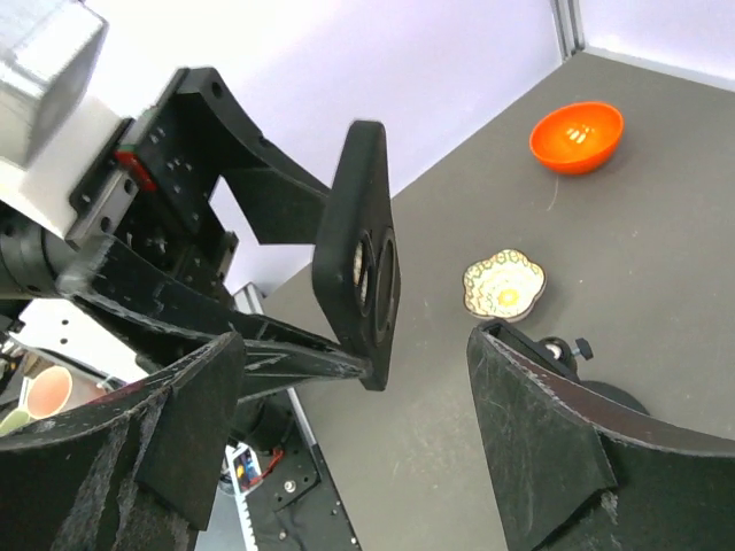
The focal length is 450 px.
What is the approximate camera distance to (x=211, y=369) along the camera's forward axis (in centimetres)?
11.5

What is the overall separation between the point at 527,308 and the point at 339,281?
1.330 feet

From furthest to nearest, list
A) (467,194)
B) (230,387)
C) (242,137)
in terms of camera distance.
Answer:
(467,194) > (242,137) > (230,387)

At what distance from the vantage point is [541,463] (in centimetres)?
8.9

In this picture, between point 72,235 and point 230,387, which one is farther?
point 72,235

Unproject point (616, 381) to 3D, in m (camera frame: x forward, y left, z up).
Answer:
(0.448, -0.250, -0.103)

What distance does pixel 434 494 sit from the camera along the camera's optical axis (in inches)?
18.44

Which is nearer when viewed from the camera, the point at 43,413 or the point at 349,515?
the point at 349,515

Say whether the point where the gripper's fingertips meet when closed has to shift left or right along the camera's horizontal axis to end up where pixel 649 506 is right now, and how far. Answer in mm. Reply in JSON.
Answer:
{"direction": "right", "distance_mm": 40}

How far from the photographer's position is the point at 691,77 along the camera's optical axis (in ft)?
2.062

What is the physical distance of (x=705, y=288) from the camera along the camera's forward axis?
1.501ft

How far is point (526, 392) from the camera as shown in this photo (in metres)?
0.097

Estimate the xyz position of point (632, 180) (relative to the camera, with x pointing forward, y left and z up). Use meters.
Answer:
(0.571, -0.339, 0.126)

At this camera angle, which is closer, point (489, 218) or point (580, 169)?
point (580, 169)

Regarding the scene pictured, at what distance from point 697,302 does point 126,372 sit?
59.2 cm

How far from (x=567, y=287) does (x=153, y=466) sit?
527 mm

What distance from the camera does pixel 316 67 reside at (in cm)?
65.7

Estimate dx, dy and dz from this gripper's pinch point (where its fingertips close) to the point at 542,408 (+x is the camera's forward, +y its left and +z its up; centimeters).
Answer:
(-6.1, -3.8, -0.5)

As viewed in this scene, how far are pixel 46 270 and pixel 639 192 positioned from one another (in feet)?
2.007

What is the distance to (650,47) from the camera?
68.6 centimetres

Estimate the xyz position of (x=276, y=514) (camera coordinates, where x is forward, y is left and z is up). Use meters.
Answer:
(0.535, 0.109, -0.282)

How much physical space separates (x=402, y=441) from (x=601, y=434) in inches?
18.81

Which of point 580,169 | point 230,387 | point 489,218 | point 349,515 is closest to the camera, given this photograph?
point 230,387

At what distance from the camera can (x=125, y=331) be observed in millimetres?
154

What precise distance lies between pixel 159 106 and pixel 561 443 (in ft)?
0.625

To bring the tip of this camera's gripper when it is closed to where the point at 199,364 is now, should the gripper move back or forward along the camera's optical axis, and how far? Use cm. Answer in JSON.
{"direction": "back", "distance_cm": 3.9}

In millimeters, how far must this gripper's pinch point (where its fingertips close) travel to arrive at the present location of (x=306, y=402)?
497
